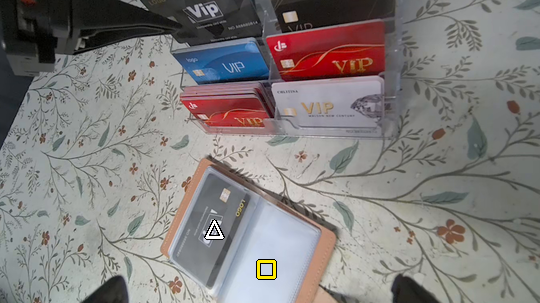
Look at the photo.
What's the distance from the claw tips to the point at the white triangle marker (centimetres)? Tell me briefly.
17.4 centimeters from the fingertips.

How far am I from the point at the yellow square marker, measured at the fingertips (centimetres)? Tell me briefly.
15.0 centimeters.

